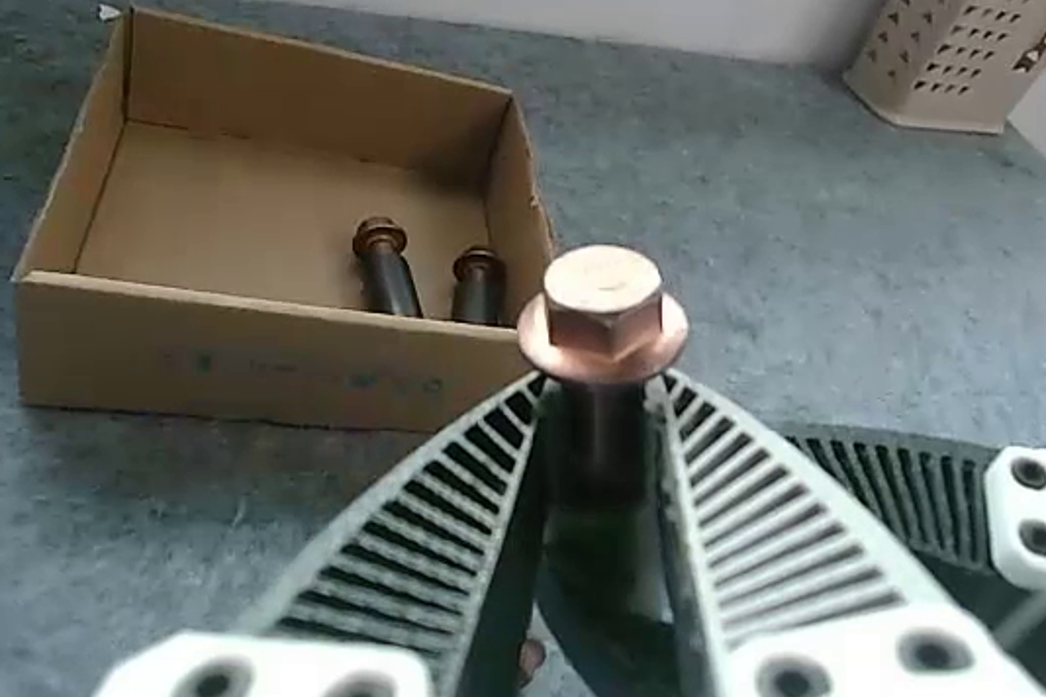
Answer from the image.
Give me the width of the copper bolt at pixel <602, 325>, please. Answer: 0.7 inches
Which of these two is further from the camera: the cardboard box, the copper bolt at pixel <602, 325>? Answer: The cardboard box
Please determine how far apart the copper bolt at pixel <602, 325> and the cardboard box at pixel <224, 132> are. Answer: 12.7 inches
